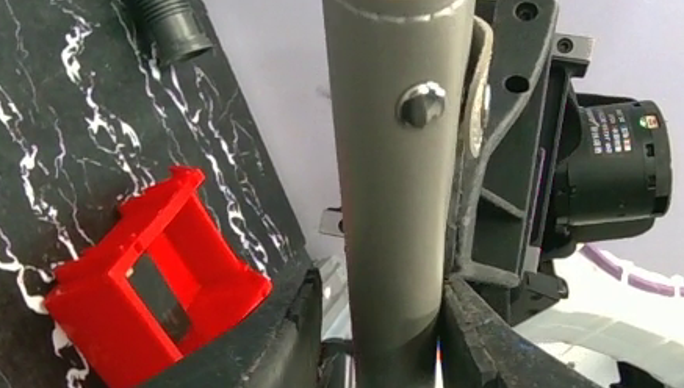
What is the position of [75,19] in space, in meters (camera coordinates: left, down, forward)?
(0.223, -0.147, 0.588)

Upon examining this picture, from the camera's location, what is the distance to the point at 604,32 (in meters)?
0.683

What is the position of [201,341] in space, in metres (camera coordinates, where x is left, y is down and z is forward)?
(0.111, 0.118, 0.547)

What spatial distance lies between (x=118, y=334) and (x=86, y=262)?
0.188 feet

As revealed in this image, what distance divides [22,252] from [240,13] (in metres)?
0.422

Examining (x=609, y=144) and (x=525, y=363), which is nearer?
(x=525, y=363)

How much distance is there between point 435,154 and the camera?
9.5cm

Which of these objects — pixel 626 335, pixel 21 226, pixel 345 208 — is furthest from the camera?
pixel 21 226

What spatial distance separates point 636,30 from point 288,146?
0.410 m

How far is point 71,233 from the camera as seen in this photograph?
0.517 meters

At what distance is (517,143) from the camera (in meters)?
0.228

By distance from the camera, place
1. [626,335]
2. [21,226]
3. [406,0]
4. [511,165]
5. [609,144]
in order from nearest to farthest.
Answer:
[406,0]
[511,165]
[609,144]
[626,335]
[21,226]

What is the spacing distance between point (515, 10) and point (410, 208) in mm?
153

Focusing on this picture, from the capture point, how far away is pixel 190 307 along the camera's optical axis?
58.5cm

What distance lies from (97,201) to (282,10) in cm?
34.1

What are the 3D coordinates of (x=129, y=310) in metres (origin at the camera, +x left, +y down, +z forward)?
(0.138, 0.076, 0.449)

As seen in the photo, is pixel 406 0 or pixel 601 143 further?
pixel 601 143

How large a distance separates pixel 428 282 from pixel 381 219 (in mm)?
18

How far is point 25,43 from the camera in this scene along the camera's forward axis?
0.533 metres

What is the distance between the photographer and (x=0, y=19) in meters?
0.518

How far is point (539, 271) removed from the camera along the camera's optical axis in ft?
1.191

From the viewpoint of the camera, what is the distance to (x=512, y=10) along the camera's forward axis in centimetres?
23.0
